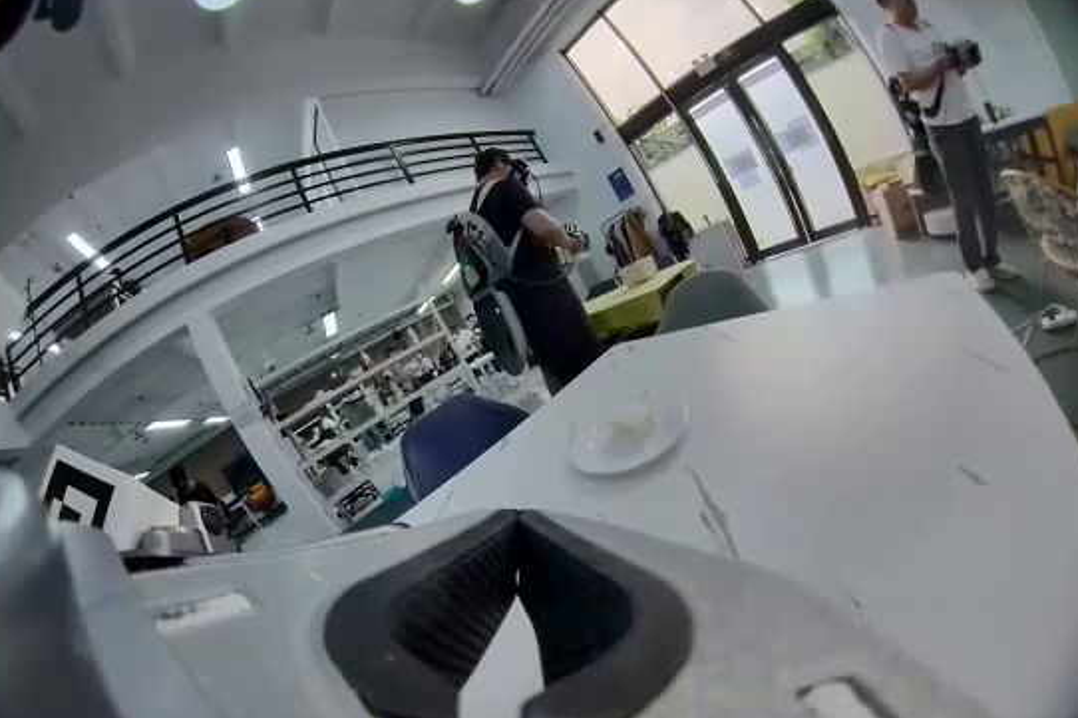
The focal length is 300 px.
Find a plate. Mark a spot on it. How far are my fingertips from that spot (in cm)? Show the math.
Where the fingertips would meet: pixel (499, 501), depth ≈ 10.7 cm
Plate: pixel (629, 438), depth ≈ 33.1 cm
Forward = object depth − fingertip depth = 33.1 − 10.7 = 22.4 cm
Right of the fingertips ≈ 13.6 cm
Down from the fingertips ≈ 3.8 cm
Total distance = √(forward² + right² + down²) = √(22.4² + 13.6² + 3.8²) = 26.5 cm
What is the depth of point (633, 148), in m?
3.580
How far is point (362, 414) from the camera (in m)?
2.628
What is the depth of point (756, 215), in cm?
297.1
